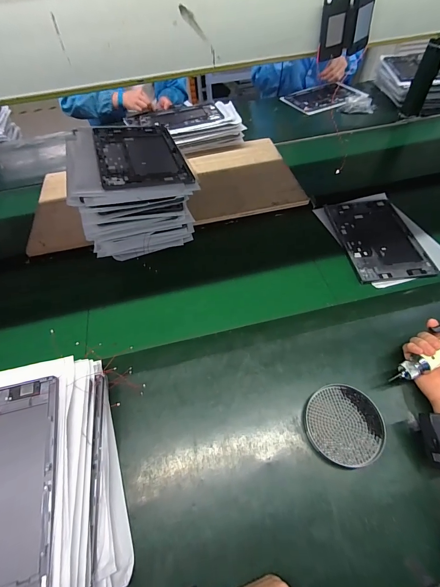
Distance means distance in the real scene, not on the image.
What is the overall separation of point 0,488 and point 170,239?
486 millimetres

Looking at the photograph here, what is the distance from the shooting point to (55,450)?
1.173 ft

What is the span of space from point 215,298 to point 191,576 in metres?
0.444

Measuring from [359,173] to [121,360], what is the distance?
3.432 feet

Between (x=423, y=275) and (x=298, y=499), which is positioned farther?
(x=423, y=275)

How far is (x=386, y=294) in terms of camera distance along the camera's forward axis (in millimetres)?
566

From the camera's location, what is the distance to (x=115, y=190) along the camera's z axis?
1.679 feet

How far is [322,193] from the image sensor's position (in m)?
0.906

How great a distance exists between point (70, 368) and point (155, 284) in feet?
1.273

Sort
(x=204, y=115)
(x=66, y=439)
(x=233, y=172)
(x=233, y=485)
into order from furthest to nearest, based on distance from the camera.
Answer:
(x=204, y=115), (x=233, y=172), (x=233, y=485), (x=66, y=439)

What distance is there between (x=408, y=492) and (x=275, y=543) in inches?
7.78

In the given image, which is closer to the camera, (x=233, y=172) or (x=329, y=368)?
(x=329, y=368)

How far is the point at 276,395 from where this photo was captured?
47.1 centimetres

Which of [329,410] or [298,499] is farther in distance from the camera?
[329,410]

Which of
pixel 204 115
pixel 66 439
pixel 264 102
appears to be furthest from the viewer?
pixel 264 102

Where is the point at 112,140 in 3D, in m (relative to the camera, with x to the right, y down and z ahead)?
(-0.238, -0.339, 0.626)

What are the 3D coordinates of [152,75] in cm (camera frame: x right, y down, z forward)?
(-4.9, -15.7, 20.3)

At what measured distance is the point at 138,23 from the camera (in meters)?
0.177

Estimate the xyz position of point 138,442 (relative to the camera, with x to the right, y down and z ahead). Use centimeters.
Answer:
(-12.6, 23.2, 43.7)

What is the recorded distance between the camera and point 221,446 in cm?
43.3

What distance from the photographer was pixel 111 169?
551 millimetres

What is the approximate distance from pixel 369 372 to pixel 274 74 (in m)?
1.258

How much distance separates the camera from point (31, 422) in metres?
0.374
